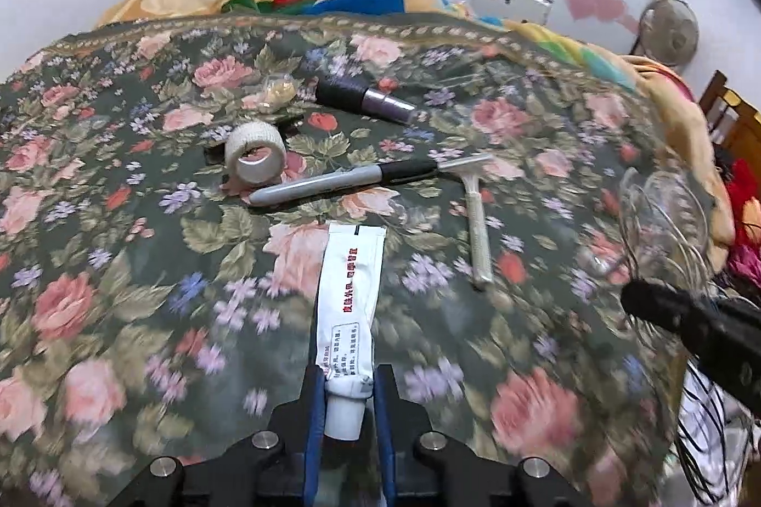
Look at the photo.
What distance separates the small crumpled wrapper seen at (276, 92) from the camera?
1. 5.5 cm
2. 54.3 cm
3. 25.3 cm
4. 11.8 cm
3.
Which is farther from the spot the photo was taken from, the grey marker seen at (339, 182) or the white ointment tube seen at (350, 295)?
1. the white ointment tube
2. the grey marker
2.
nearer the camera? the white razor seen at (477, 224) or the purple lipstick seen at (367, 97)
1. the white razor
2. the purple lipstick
1.
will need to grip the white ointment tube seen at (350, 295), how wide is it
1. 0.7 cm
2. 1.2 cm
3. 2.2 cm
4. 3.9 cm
3.
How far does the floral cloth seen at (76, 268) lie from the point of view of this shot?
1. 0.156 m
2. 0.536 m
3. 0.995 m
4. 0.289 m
1.
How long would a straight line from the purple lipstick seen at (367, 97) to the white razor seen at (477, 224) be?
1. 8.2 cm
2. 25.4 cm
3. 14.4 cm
3.
